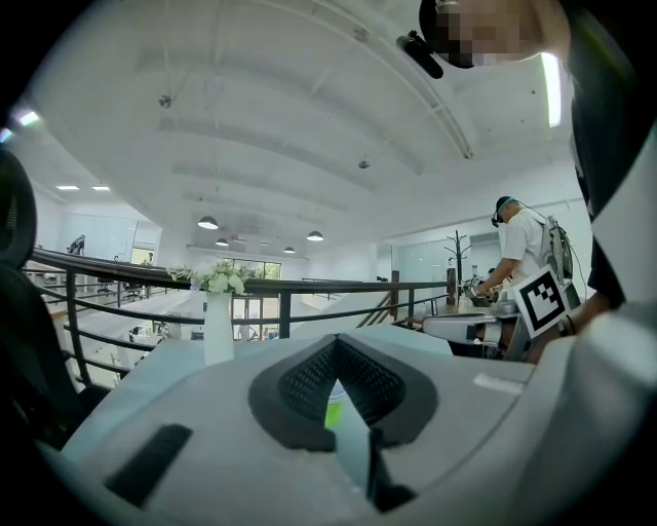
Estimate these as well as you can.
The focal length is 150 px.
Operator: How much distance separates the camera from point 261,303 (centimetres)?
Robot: 671 centimeters
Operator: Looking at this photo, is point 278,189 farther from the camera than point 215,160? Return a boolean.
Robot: true
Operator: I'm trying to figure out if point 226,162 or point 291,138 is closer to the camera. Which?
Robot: point 291,138
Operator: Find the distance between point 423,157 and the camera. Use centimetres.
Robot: 263 centimeters
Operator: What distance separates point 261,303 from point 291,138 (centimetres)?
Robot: 658 centimeters
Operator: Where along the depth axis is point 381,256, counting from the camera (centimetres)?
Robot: 566 centimeters
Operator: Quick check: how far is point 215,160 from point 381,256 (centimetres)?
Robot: 584 centimeters
